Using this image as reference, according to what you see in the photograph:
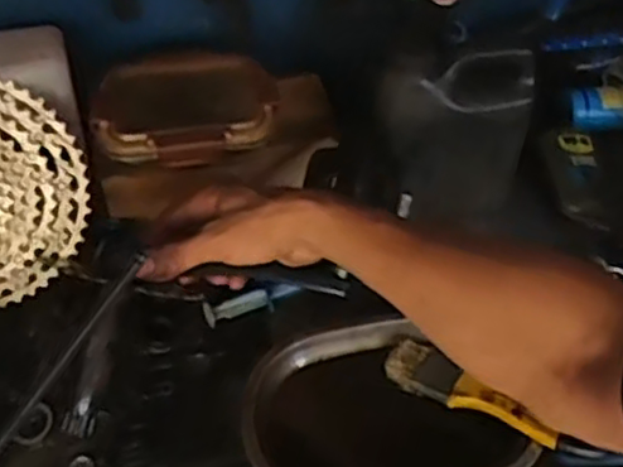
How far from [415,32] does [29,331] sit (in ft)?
1.349

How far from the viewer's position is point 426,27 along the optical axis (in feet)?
2.355

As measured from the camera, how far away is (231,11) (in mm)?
696

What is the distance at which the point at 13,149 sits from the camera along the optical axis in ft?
2.096

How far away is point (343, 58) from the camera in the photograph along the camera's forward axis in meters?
0.725

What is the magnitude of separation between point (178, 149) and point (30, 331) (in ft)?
0.608

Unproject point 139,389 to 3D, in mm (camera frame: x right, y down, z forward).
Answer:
(-129, 116, 644)

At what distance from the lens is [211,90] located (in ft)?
2.285

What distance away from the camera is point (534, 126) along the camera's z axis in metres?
0.810

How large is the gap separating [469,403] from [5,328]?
0.368 m

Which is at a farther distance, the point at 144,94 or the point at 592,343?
the point at 144,94

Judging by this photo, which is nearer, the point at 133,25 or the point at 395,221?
the point at 395,221

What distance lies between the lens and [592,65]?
32.17 inches

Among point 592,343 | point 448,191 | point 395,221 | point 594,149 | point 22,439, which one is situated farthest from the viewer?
point 594,149

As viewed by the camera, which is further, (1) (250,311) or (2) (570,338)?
(1) (250,311)

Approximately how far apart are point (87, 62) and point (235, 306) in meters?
0.241

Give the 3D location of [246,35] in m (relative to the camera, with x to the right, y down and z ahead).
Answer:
(-0.057, -0.176, 0.712)

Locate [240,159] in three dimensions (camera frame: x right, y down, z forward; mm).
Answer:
(-59, -63, 683)

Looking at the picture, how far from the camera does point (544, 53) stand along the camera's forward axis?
80.2 centimetres

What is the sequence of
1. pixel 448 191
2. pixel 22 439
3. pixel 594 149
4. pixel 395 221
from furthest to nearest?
pixel 594 149
pixel 448 191
pixel 22 439
pixel 395 221

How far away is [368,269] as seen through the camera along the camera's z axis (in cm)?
54.7

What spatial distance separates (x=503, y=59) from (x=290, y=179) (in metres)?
0.222

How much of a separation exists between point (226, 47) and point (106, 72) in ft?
0.350
